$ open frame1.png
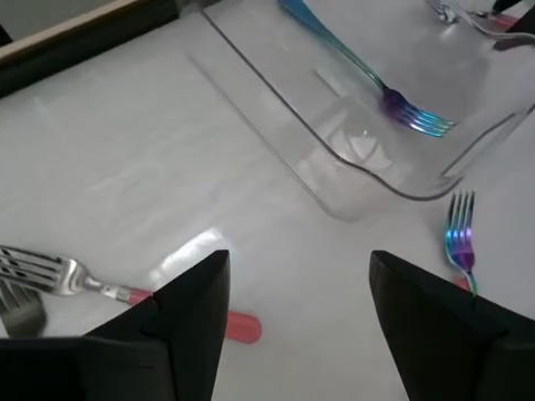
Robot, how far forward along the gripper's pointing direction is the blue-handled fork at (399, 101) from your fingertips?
28.2cm
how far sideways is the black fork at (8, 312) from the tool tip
left 19.5cm
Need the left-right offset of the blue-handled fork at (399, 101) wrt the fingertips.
right 12.3cm
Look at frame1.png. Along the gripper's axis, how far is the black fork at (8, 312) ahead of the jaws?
11.6cm
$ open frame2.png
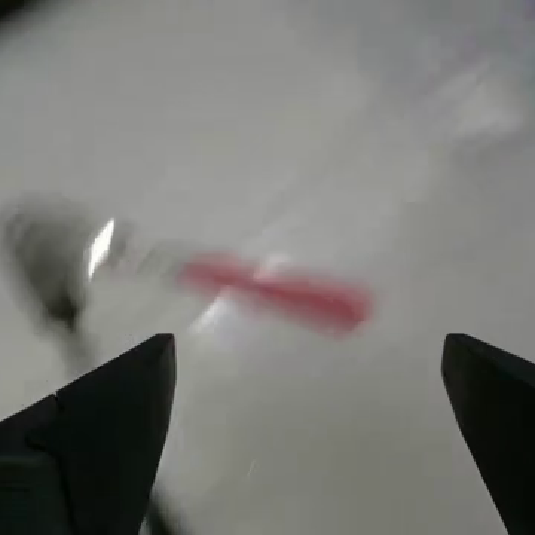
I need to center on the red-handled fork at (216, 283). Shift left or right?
left
